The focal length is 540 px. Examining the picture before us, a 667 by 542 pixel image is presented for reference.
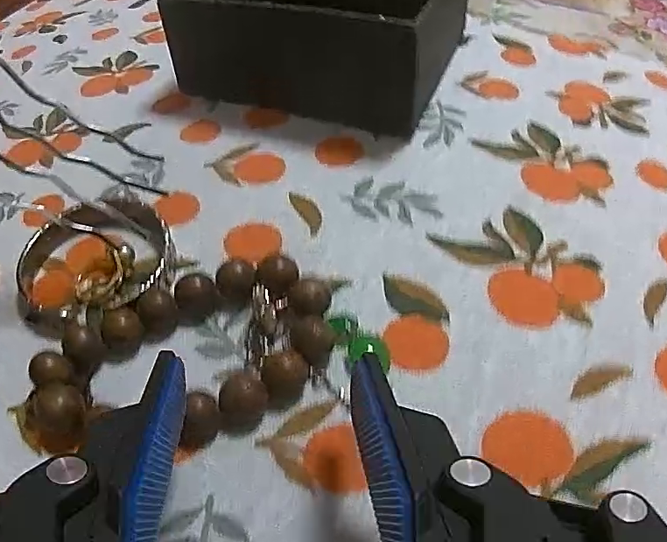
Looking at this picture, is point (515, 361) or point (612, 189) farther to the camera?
point (612, 189)

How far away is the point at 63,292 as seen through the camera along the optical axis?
18.2 cm

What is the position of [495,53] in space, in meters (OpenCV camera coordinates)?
(0.098, -0.125, 0.289)

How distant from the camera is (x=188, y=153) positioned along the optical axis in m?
0.233

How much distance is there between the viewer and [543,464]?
13.9 centimetres

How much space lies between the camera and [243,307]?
0.177 meters

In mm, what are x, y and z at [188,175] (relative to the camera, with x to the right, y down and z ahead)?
(-62, -41, 223)

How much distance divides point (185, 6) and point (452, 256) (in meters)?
0.164

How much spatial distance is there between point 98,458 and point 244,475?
0.068m

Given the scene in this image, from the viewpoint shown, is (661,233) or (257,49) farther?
(257,49)

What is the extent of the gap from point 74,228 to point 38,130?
0.313ft

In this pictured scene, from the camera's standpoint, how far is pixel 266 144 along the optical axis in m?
0.236

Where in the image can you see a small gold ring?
(104, 285)

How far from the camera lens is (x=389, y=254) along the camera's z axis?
0.626 feet

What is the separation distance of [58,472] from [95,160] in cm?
19.6

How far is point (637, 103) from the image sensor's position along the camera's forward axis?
0.257 metres

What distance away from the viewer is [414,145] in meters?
0.232

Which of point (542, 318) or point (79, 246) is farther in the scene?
point (79, 246)
